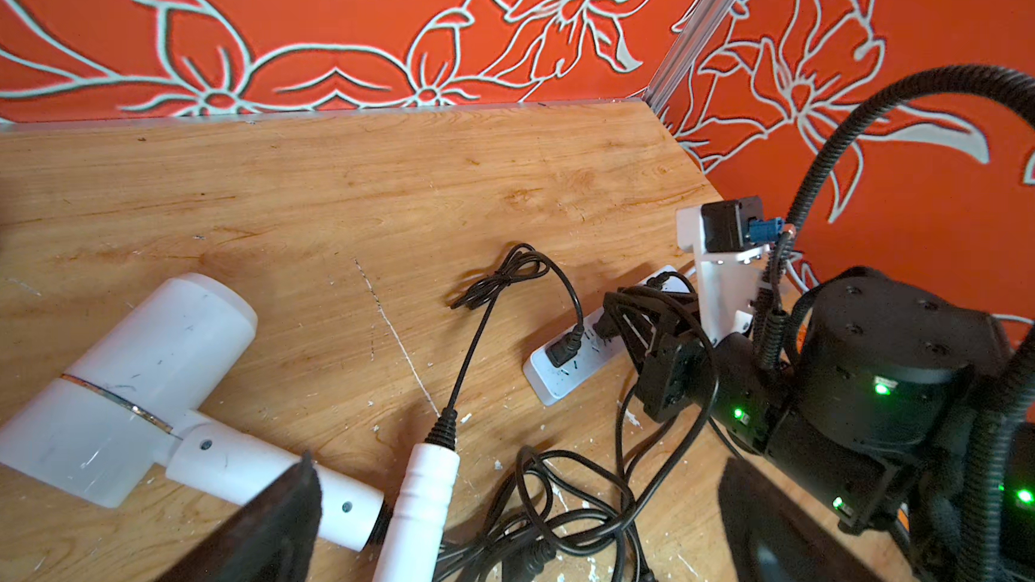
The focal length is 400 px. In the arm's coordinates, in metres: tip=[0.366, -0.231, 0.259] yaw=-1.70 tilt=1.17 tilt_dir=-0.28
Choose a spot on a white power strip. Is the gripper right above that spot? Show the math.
White power strip: at (552, 380)
Where the gripper would land: (411, 552)
Offset right in the image ≈ 0.107 m
Offset up in the image ≈ 0.119 m
Image right, in the arm's axes = (cos(yaw), sin(yaw)) = (cos(-1.70), sin(-1.70)) = (-0.129, -0.992)
Image up, in the arm's axes = (-sin(yaw), cos(yaw)) = (0.992, -0.129)
Move = offset right × image right + offset up × image up = 0.107 × (-0.129, -0.992) + 0.119 × (0.992, -0.129) = (0.104, -0.121) m
Goal = tip + move = (0.366, -0.231) + (0.104, -0.121) = (0.470, -0.352) m
Length of the move = √(0.104² + (-0.121)²) = 0.160 m
Lined up (within 0.02 m)? 0.160 ≥ 0.02, so no
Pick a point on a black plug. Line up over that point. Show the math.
Black plug: at (524, 565)
Where the gripper would land: (411, 552)
Offset right in the image ≈ 0.079 m
Offset up in the image ≈ -0.004 m
Image right, in the arm's axes = (cos(yaw), sin(yaw)) = (cos(-1.70), sin(-1.70)) = (-0.129, -0.992)
Image up, in the arm's axes = (-sin(yaw), cos(yaw)) = (0.992, -0.129)
Move = offset right × image right + offset up × image up = 0.079 × (-0.129, -0.992) + (-0.004) × (0.992, -0.129) = (-0.014, -0.078) m
Goal = tip + move = (0.366, -0.231) + (-0.014, -0.078) = (0.352, -0.309) m
Length of the move = √((-0.014)² + (-0.078)²) = 0.079 m
Already lined up (within 0.02 m)? 0.079 ≥ 0.02, so no
